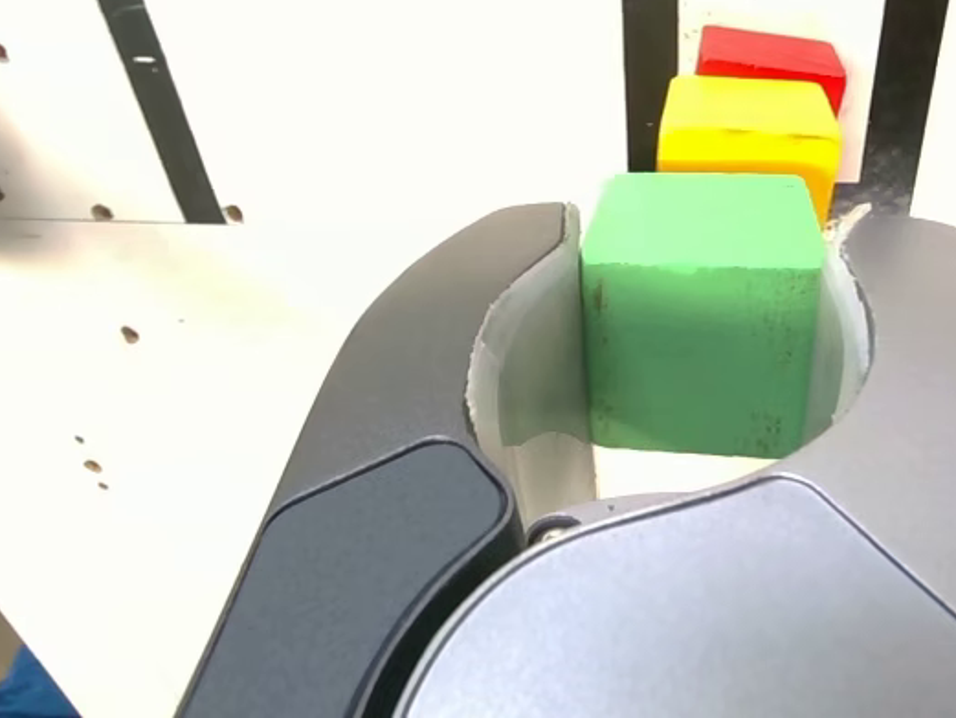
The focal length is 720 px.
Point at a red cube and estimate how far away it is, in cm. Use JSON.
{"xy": [729, 52], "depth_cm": 19.9}
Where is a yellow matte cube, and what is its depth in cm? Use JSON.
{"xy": [725, 125], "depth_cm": 16.2}
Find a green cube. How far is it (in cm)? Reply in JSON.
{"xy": [692, 388], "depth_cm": 10.9}
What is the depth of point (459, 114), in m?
0.256
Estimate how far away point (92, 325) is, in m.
0.346
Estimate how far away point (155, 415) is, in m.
0.374
